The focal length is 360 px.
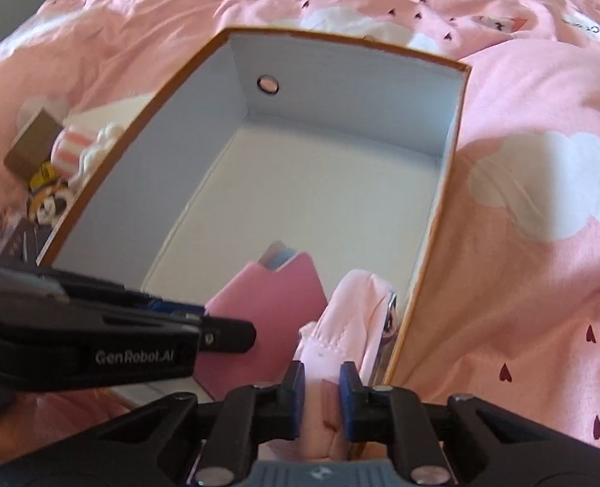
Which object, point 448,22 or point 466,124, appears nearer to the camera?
point 466,124

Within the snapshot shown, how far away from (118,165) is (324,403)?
21.2 centimetres

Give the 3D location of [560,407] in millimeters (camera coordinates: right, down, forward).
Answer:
(157, 95, 163)

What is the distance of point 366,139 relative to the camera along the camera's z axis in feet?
1.155

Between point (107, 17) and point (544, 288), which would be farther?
point (107, 17)

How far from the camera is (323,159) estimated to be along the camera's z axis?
0.346 meters

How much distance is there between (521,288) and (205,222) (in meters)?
0.264

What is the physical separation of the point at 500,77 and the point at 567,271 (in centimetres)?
23.0

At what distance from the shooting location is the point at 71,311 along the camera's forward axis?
0.106 metres

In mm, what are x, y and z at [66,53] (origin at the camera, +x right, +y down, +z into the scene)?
(-311, -260, 366)

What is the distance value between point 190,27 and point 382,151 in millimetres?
317

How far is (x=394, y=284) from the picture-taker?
282mm

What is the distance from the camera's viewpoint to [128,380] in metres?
0.104

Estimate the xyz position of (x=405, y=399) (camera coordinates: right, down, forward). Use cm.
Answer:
(2.7, 3.9, 8.5)

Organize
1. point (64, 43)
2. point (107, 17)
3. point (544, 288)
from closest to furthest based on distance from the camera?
point (544, 288)
point (64, 43)
point (107, 17)

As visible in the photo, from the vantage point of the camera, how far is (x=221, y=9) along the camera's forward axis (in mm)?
431

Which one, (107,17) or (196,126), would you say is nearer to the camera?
(196,126)

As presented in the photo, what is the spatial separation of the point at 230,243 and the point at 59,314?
219mm

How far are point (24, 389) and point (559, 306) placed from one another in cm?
27.7

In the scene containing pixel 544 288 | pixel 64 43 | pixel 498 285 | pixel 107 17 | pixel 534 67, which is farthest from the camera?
pixel 107 17

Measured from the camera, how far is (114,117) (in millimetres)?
353

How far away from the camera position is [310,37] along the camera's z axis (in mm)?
274

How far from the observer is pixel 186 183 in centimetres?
32.5
